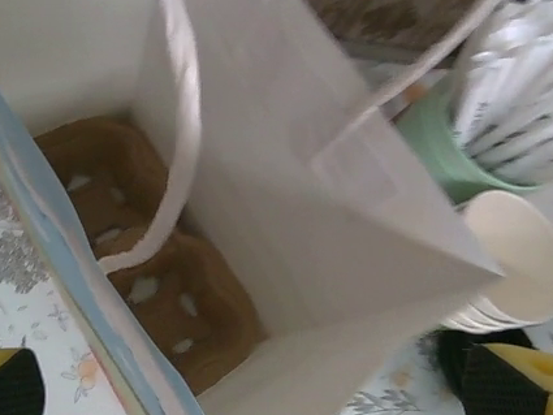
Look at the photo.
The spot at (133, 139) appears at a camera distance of 38.0 centimeters.
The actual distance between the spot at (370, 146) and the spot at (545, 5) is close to 20.0 centimeters.
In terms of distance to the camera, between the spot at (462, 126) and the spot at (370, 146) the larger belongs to the spot at (462, 126).
